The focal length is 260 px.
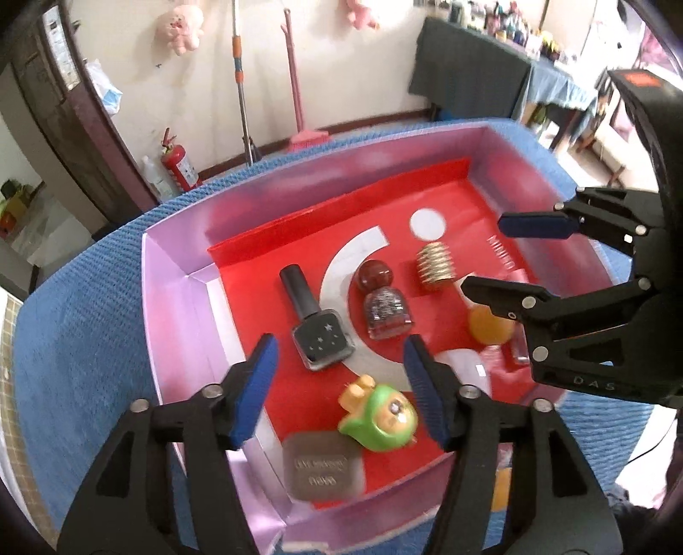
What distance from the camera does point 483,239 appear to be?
0.710ft

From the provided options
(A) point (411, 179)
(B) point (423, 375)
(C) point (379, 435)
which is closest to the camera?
(B) point (423, 375)

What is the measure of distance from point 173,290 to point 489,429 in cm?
21.1

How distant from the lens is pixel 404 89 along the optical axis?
1.163 meters

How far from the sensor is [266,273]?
20.4cm

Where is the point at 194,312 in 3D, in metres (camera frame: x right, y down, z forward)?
(-0.120, 0.031, 0.191)

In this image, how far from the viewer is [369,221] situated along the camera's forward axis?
0.729 feet

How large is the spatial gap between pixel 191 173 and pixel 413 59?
1.269 m

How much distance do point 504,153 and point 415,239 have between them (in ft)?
0.395

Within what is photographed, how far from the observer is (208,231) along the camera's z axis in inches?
7.06

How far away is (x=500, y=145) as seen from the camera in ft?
0.611

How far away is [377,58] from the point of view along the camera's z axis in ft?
3.117

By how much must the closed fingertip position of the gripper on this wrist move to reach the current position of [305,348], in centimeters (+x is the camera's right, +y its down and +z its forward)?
(-2.2, 1.3, 3.3)

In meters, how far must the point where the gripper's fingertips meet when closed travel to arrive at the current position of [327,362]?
0.039

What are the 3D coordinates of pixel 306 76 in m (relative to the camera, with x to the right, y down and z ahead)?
(-0.152, -0.903, 0.941)

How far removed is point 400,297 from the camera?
0.170 meters

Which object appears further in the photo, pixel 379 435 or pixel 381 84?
pixel 381 84

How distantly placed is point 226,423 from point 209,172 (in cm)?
138.1

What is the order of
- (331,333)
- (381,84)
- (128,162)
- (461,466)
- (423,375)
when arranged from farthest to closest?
(381,84)
(128,162)
(331,333)
(423,375)
(461,466)

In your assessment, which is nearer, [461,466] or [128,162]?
[461,466]

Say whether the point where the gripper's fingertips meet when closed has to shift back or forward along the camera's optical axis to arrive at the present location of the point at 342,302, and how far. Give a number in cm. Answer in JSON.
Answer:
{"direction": "forward", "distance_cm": 6.2}

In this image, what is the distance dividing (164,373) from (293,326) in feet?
0.297

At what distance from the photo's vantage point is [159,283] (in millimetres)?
155

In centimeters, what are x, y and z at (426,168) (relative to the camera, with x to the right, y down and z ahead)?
(8.0, -9.7, 21.8)

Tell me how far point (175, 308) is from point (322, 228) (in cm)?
13.5

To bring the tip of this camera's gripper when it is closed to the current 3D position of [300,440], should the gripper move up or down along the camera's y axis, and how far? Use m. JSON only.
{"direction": "down", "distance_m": 0.067}

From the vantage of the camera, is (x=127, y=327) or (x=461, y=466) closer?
(x=461, y=466)
